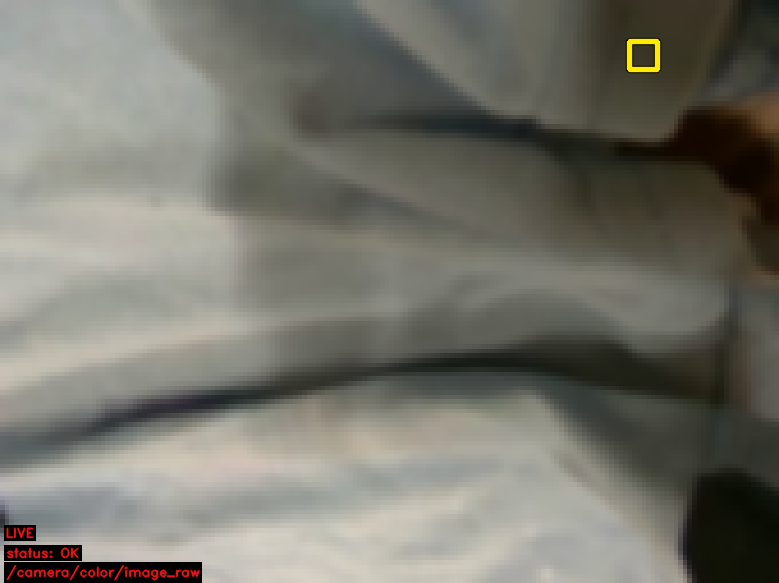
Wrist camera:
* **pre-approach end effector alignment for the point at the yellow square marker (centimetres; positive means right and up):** [4, 5]
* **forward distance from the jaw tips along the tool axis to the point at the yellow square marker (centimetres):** 3
